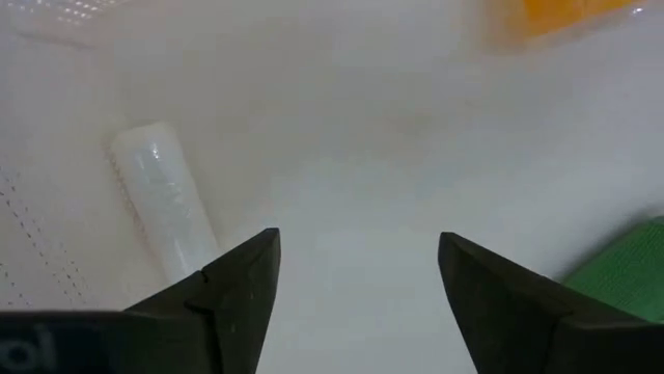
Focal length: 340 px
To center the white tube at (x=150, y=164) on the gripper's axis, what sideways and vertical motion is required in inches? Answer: left 4 and up 1
